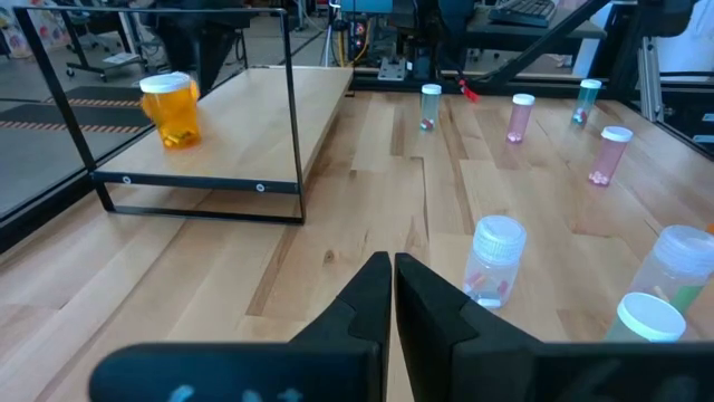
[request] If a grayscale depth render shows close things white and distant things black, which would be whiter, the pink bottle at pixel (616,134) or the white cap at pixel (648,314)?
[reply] the white cap
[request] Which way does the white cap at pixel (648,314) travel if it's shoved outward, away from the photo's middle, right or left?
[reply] right
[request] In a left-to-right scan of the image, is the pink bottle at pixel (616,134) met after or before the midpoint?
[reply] after
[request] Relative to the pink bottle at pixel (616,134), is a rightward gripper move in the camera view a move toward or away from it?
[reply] toward
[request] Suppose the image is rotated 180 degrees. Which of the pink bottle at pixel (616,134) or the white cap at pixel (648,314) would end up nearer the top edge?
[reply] the white cap
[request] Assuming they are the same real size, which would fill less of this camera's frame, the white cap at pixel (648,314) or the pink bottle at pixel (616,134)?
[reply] the pink bottle
